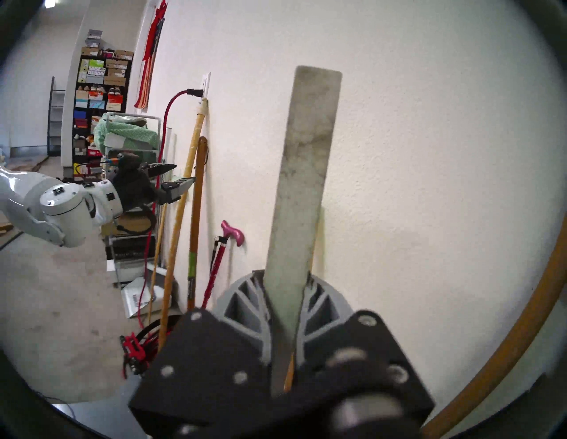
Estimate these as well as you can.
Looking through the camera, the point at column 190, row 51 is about 0.86 m away.
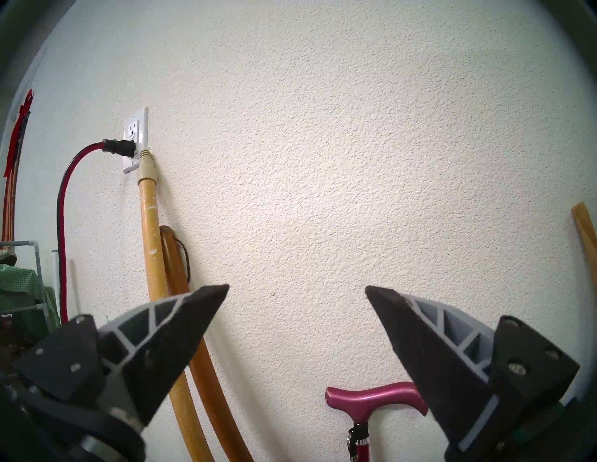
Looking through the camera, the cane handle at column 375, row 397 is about 0.23 m away.
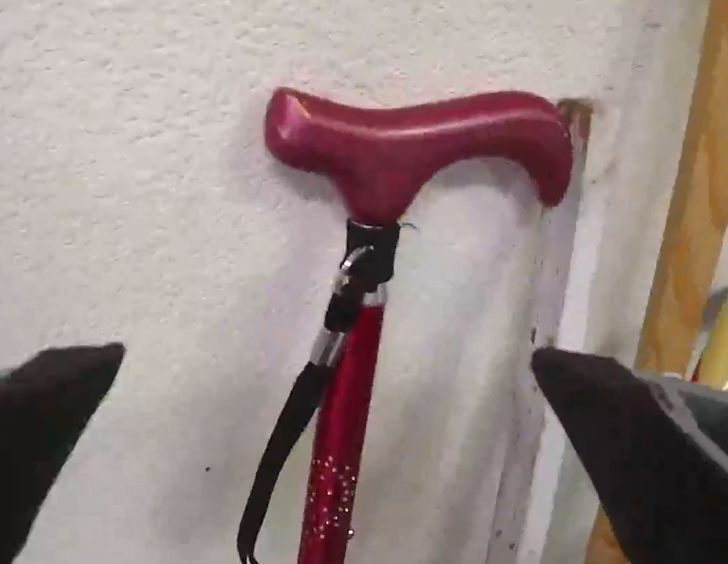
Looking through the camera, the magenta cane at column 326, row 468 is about 0.26 m away.
